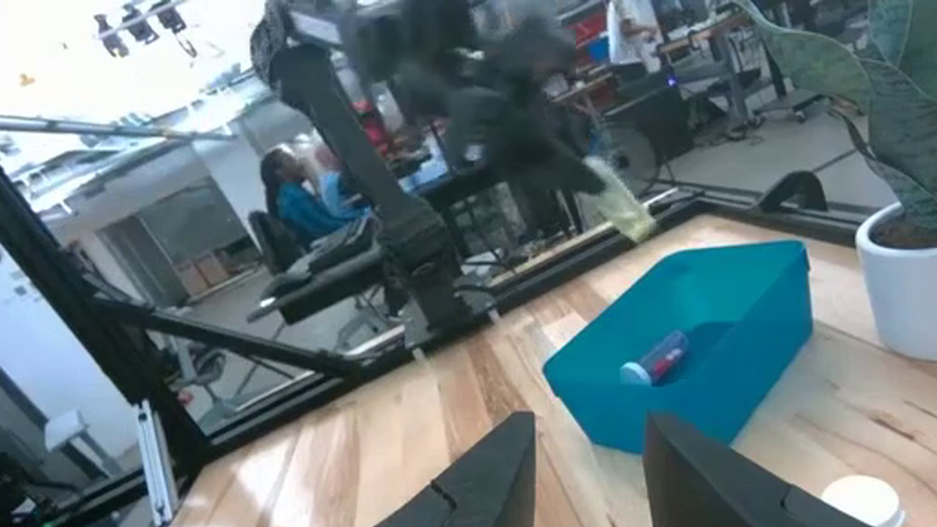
From the fingertips, how would one move along the gripper's axes to arrive at the white cap near [857, 495]? A rough figure will do. Answer: Right: 113 mm, down: 82 mm, forward: 94 mm
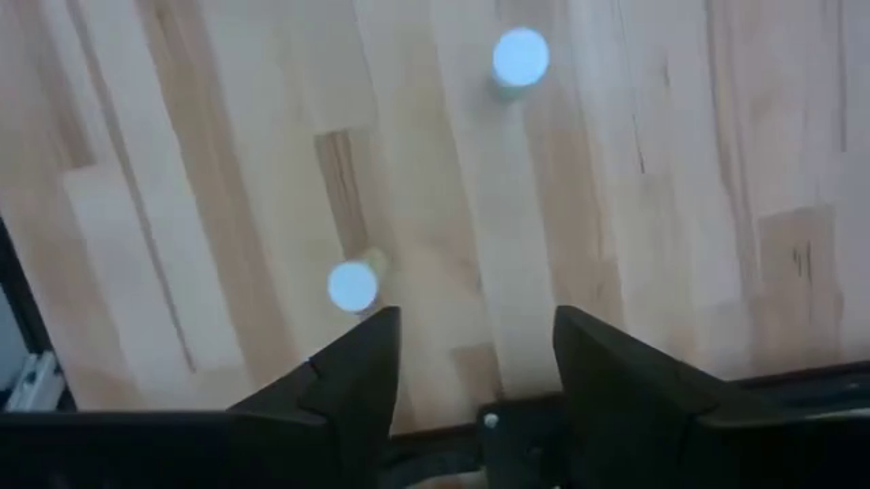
From the fingertips, how would one move along the gripper's axes to arrive at the white cap near [521, 55]? A rough figure will do. Answer: Right: 29 mm, up: 67 mm, forward: 128 mm
